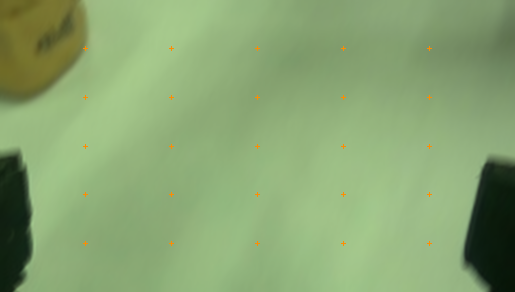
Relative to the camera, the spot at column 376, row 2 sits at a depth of 36.3 cm.
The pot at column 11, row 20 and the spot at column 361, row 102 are 20.8 cm apart.
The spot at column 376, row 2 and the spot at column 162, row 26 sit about 16.1 cm from each other.
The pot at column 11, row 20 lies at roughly 23.3 cm from the camera.
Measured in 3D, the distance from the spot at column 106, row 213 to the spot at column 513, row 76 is 27.6 cm.
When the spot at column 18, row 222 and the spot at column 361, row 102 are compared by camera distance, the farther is the spot at column 361, row 102.
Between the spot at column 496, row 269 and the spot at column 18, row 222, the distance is 8.4 cm.
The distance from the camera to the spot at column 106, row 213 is 23.3 cm.
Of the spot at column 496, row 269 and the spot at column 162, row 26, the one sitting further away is the spot at column 162, row 26.
